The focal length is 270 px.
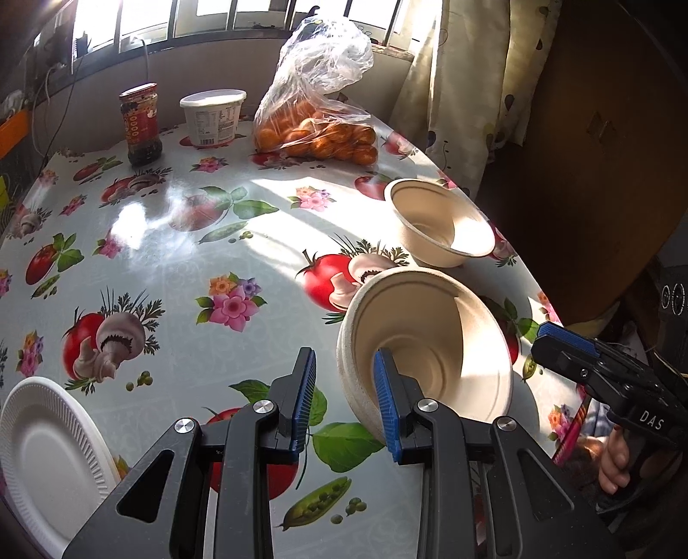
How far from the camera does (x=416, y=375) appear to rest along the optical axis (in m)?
0.18

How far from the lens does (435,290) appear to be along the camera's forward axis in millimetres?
189

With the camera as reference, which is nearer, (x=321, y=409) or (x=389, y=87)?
(x=321, y=409)

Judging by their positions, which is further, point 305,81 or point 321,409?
point 305,81

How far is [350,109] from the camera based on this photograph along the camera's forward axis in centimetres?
37.8

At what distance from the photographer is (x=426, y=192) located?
0.30 metres

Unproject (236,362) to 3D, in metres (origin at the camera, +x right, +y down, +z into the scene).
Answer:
(-0.076, 0.053, 0.175)

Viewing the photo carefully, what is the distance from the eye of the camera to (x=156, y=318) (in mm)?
178

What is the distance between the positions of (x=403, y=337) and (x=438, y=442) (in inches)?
5.28

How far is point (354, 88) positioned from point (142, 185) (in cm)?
58.5

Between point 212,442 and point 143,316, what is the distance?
17.2cm

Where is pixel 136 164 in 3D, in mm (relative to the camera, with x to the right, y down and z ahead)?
(-341, -206, 302)

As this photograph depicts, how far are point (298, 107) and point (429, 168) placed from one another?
23.8cm

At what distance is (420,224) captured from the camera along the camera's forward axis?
31.0 cm

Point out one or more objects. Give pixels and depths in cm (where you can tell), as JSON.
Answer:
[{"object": "single beige bowl", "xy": [443, 224], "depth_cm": 30.8}, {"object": "red-labelled jar", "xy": [140, 125]}, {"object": "white tub", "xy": [214, 116], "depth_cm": 31.8}, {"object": "glossy cloth", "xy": [181, 258], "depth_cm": 21.8}, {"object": "white foam plate", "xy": [47, 456]}]

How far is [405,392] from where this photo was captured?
0.291ft

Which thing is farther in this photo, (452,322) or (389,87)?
(389,87)

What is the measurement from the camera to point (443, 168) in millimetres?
528
